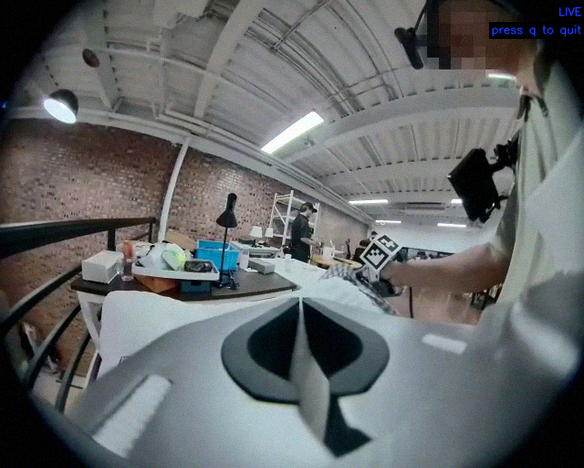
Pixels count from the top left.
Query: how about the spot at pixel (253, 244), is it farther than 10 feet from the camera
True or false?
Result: False.
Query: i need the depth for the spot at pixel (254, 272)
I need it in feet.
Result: 3.3 feet.
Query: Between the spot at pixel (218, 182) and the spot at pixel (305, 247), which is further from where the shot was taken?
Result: The spot at pixel (218, 182).
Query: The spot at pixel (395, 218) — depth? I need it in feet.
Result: 16.9 feet.
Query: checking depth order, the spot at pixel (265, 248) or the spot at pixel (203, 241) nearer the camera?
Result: The spot at pixel (203, 241).
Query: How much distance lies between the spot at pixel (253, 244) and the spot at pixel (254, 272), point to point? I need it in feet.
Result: 4.4 feet.
